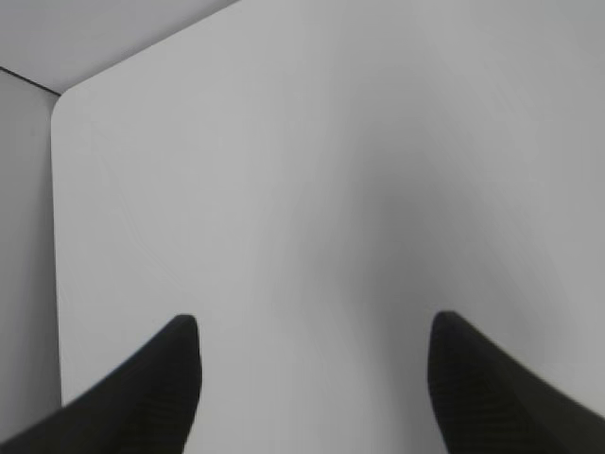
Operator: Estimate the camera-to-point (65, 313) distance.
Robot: Approximately 44.5cm.
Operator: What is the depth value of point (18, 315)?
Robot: I'd say 43.4cm.
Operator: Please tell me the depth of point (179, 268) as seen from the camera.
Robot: Its depth is about 39.4cm.
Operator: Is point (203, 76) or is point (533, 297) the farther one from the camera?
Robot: It would be point (203, 76).
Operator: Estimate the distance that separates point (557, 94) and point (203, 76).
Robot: I get 28.5cm.
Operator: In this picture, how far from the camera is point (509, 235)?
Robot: 28.7cm, roughly.
